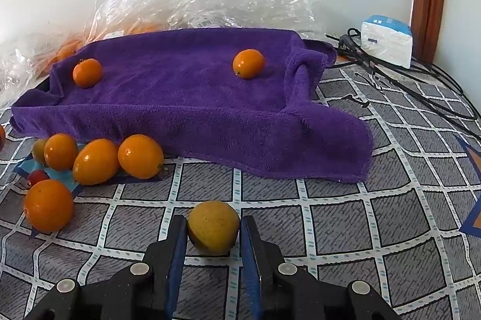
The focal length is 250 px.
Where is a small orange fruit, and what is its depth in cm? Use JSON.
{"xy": [141, 158], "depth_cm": 15.9}
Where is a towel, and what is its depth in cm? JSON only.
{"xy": [172, 86], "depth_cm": 25.3}
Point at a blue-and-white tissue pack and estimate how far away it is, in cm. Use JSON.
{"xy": [386, 38], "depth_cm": 26.9}
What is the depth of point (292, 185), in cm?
15.5
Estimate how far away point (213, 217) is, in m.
0.109
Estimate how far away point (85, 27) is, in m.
0.395
